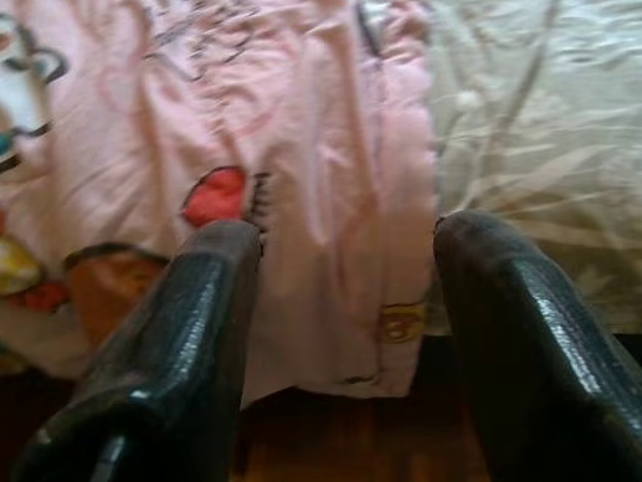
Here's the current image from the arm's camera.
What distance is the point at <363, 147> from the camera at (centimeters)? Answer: 43.5 cm
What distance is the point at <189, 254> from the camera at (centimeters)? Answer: 7.5 cm
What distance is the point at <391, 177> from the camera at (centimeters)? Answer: 42.9 cm
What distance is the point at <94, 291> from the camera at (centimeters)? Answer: 41.8 cm
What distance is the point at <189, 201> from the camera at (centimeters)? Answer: 41.0 cm
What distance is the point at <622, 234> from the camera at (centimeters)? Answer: 41.7 cm
